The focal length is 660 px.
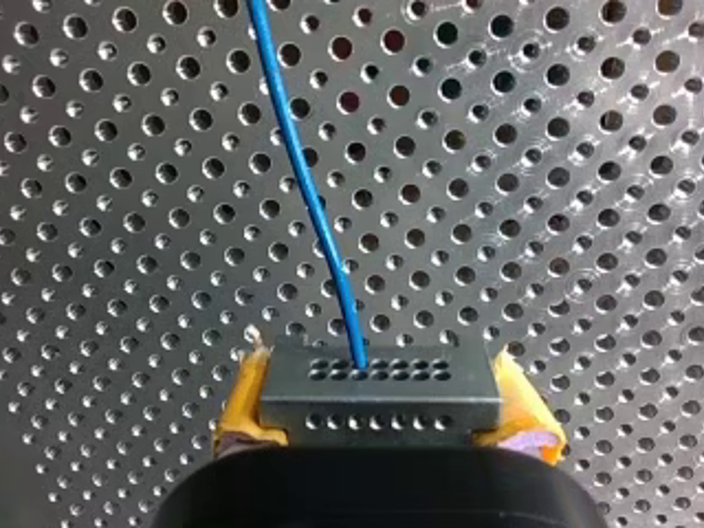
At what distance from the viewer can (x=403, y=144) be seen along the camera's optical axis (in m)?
0.272

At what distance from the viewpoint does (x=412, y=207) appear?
28.0 cm

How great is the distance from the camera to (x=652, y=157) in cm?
26.3

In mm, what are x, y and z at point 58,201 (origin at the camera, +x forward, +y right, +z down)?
(291, -126, -27)

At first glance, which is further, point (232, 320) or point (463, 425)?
point (232, 320)

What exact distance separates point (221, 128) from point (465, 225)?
10.9 cm

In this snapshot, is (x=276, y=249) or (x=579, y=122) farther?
(x=276, y=249)

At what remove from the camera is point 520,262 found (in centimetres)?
28.6

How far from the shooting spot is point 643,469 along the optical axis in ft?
1.074

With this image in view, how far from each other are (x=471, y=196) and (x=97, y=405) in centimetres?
21.2

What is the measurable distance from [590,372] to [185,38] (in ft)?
0.746

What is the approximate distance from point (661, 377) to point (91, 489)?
0.298m

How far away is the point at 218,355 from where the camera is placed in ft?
1.040

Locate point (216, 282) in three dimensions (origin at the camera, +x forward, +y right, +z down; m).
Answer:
(0.302, -0.061, 0.009)

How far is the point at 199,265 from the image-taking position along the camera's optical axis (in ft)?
0.980

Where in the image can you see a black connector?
(379, 388)

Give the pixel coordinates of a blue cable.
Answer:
(306,188)

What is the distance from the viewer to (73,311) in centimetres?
31.6

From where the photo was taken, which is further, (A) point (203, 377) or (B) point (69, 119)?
(A) point (203, 377)
